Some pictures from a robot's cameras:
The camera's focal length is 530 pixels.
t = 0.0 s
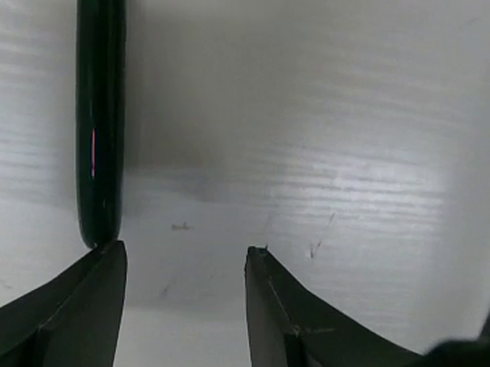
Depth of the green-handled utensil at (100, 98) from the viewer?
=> about 13.1 centimeters
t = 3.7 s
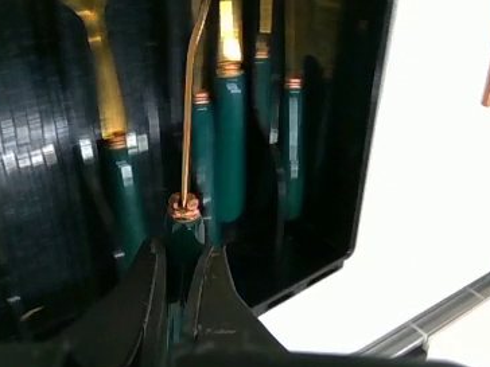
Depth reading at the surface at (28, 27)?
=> about 17.1 centimeters
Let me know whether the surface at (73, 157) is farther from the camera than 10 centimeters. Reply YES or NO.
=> YES
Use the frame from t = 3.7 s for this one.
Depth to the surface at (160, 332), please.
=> about 8.4 centimeters
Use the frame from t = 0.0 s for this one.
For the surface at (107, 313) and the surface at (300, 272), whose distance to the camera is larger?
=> the surface at (300, 272)
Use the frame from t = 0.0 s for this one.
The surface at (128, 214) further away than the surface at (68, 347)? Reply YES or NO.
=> YES
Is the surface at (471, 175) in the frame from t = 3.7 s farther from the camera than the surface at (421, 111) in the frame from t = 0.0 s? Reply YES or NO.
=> YES
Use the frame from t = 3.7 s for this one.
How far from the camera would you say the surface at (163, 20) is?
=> about 19.9 centimeters
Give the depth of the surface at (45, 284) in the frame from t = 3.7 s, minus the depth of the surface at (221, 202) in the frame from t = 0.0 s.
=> 5.7 centimeters
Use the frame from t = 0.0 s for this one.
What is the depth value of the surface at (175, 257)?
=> about 17.0 centimeters
